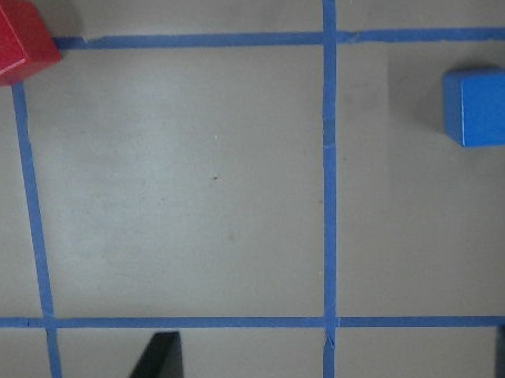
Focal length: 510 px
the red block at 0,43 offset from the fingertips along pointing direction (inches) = 8.1
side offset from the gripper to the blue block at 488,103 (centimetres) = 11.9 right
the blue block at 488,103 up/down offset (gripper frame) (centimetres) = 7.5 up
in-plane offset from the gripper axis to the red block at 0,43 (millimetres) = 217 left, then 116 up
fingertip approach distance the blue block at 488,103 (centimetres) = 20.1
